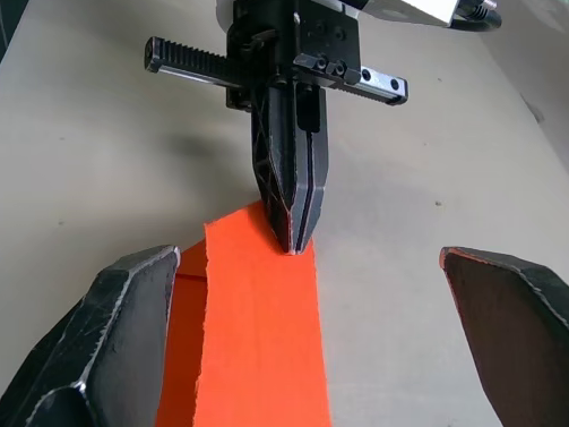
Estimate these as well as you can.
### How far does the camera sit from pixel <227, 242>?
about 170 mm

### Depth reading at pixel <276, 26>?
about 173 mm

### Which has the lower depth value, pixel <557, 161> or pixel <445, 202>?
pixel <445, 202>

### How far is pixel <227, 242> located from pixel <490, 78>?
about 346 mm

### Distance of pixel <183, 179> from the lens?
about 204 mm

